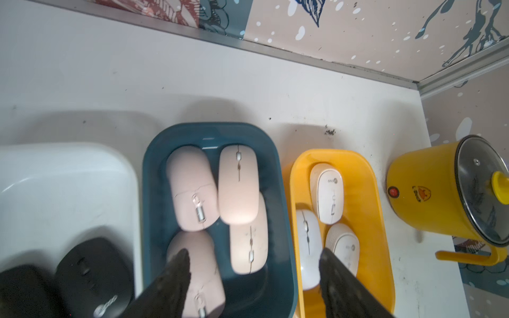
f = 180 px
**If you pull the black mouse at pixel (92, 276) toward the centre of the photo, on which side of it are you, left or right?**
right

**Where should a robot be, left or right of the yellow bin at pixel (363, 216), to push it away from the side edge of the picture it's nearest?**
right

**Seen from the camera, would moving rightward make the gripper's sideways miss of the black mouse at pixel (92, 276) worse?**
yes

